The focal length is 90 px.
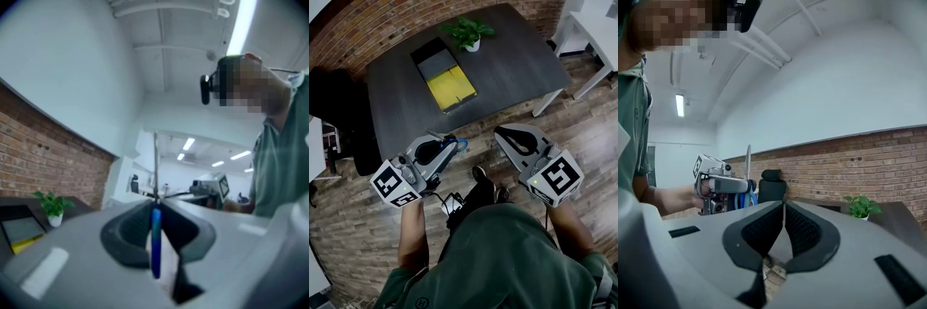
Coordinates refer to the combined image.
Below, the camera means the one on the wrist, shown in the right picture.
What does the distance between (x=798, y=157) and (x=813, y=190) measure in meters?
0.435

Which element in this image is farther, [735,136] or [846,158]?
[735,136]

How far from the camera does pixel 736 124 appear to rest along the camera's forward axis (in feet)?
7.178

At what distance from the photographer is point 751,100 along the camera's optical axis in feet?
5.655

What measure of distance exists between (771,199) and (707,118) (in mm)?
4041

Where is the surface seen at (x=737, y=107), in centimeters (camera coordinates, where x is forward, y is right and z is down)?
(217.3, -87.6, -115.6)

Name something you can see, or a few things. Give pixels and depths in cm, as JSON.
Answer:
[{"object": "scissors", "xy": [747, 159], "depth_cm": 19.5}]

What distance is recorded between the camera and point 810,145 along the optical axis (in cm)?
101.3

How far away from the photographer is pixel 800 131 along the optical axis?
964 millimetres

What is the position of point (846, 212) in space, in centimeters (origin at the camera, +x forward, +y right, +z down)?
(55.9, 58.4, 47.8)

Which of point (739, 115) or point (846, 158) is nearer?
point (846, 158)

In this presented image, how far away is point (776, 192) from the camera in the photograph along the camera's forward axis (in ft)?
3.873

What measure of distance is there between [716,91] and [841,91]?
2.826 m

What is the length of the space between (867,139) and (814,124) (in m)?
0.512

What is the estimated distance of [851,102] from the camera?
58.1 cm

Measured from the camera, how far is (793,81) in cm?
102.0

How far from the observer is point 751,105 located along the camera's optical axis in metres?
1.695

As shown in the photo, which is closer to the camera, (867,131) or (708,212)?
(708,212)
